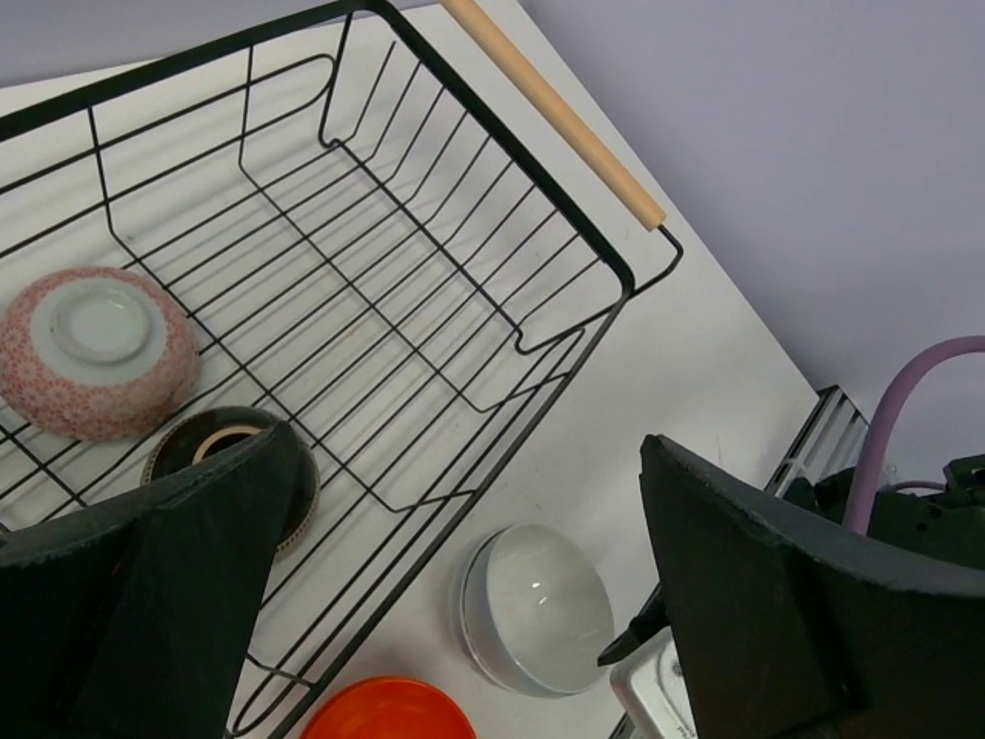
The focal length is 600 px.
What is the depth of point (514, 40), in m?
0.77
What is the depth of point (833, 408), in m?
0.81
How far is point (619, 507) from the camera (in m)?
0.59
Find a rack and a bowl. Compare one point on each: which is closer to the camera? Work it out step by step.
Rack: pixel (391, 284), depth ≈ 54.9 cm
Bowl: pixel (100, 357), depth ≈ 34.6 cm
Comparison: 34.6 < 54.9
Closer: bowl
